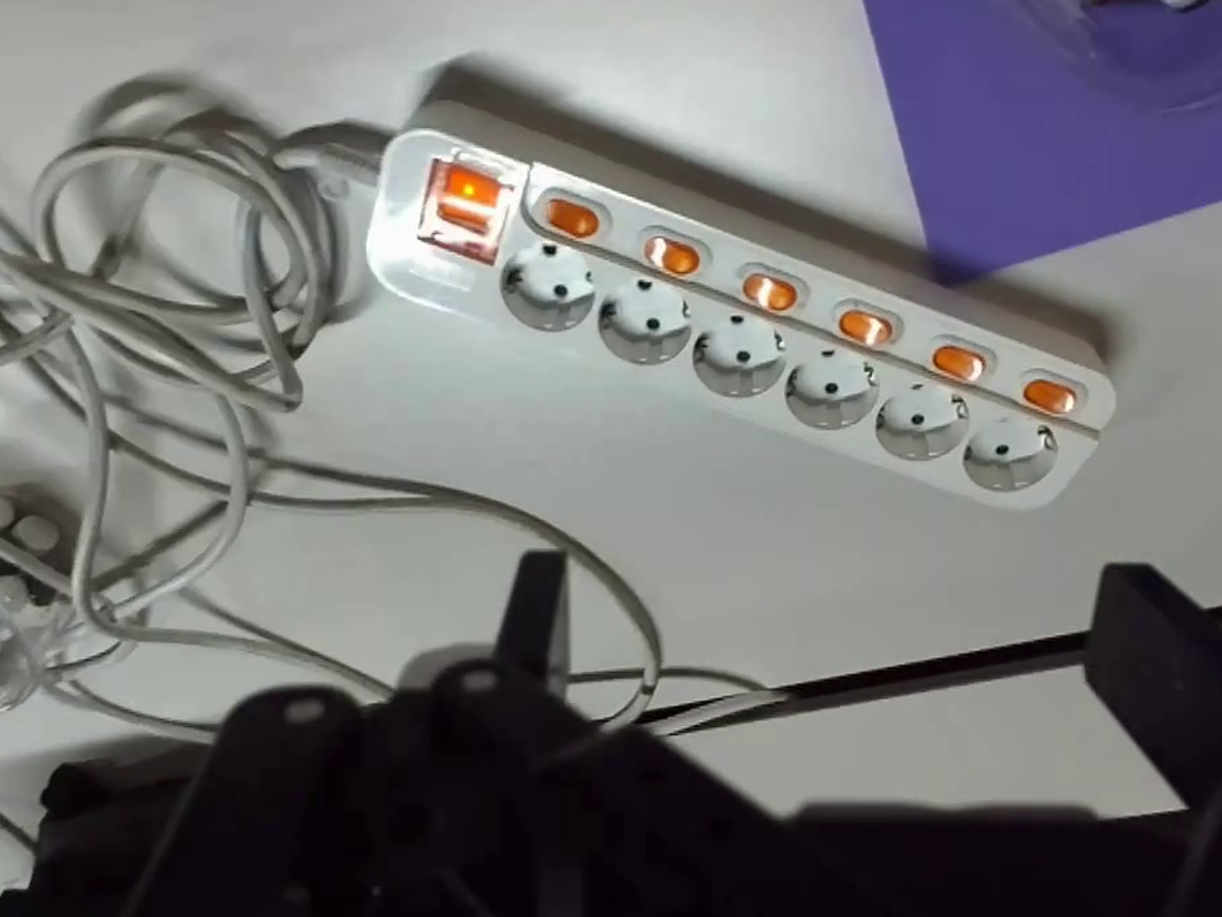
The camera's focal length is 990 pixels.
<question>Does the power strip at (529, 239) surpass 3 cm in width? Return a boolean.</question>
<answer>true</answer>
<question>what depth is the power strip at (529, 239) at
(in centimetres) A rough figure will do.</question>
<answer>39</answer>
